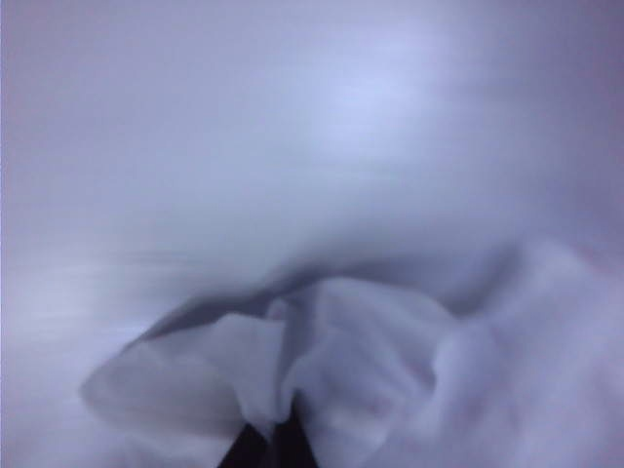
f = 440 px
[INFO] point-to-point distance the table seen at [293, 117]–the spot at [254, 291]: 39 mm.
[INFO] distance from the spot at [215, 190] to the spot at [147, 95]: 24 mm.
[INFO] the table seen at [293, 117] z-depth: 95 mm.
[INFO] the wet wipes seen at [370, 352] z distance from camera: 107 mm.
[INFO] the spot at [537, 119] z distance from camera: 98 mm.
[INFO] the spot at [215, 190] camera depth: 98 mm.
[INFO] line length the wet wipes seen at [370, 352] to the spot at [537, 119]: 65 mm.
[INFO] the spot at [147, 95] range from camera: 93 mm.
